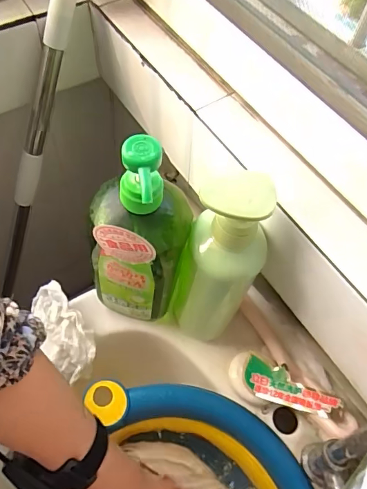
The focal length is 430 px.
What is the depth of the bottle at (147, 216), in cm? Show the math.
Edges: (159, 142), (111, 310)
Physical size ≈ 17.4 cm
Size in the image = √((159 − 111)² + (310 − 142)²) = 175 px
Depth = focal length × physical size / size in the image = 430 × 17.4 / 175 = 42.8 cm
